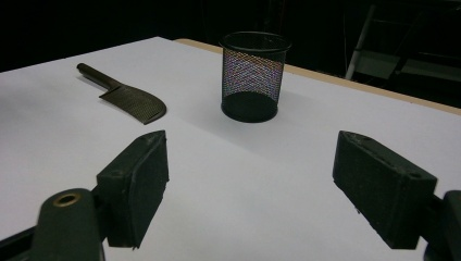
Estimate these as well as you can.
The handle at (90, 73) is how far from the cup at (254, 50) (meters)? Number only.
0.288

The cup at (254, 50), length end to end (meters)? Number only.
0.126

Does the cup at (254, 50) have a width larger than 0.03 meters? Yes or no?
yes

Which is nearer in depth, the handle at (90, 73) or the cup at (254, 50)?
cup

